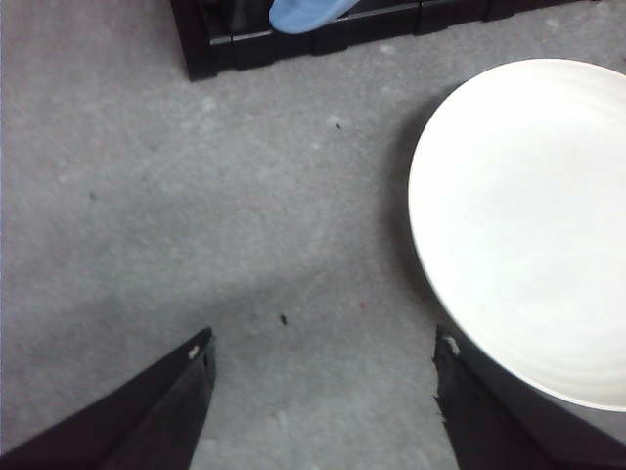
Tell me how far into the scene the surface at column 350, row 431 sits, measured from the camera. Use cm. 22.3 centimetres
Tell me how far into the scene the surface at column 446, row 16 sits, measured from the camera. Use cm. 30.3 centimetres
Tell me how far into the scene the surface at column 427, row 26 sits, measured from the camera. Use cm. 30.4 centimetres
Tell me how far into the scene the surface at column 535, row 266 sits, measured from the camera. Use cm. 25.7 centimetres
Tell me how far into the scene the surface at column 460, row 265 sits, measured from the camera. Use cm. 25.0 centimetres
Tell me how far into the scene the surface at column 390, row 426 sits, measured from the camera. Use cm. 22.5 centimetres
